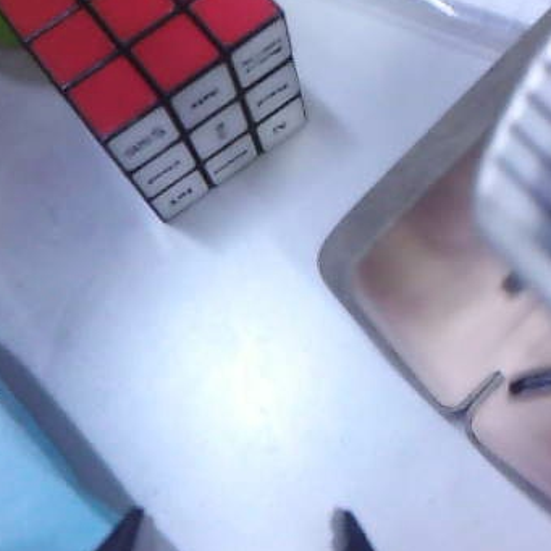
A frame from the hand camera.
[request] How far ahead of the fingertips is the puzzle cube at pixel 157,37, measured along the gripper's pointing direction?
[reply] approximately 12.2 centimeters
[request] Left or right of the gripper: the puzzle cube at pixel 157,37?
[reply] left
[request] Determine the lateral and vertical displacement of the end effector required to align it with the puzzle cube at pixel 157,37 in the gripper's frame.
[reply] left: 3.2 centimeters, up: 3.0 centimeters
